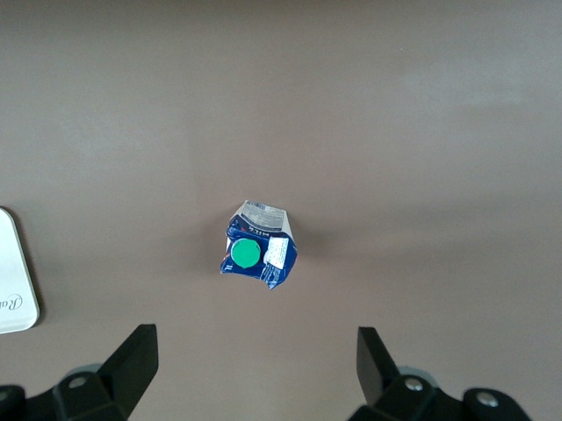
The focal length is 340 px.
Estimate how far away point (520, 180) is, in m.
0.576
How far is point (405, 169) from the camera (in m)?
0.567
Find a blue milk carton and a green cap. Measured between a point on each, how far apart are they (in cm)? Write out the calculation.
Blue milk carton: at (260, 243), depth ≈ 38.9 cm
Green cap: at (244, 252), depth ≈ 38.8 cm
Difference in the image plane ≈ 2.0 cm
Depth difference = 38.9 − 38.8 = 0.1 cm
Distance = √(difference in the image plane² + depth difference²) = √(2.0² + 0.1²) = 2.0 cm
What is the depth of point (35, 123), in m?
0.539
